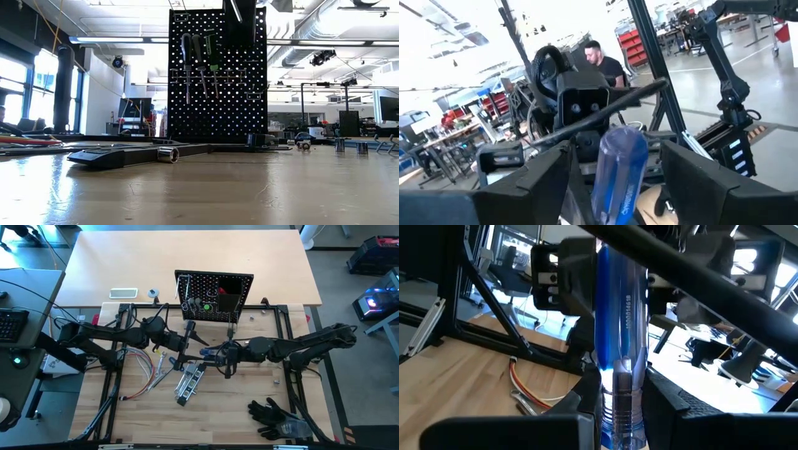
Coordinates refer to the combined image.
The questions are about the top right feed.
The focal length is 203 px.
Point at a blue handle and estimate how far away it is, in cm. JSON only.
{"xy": [616, 168], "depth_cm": 10.1}
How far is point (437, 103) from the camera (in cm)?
439.1
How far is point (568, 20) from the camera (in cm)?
495.9
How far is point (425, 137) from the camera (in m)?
4.085
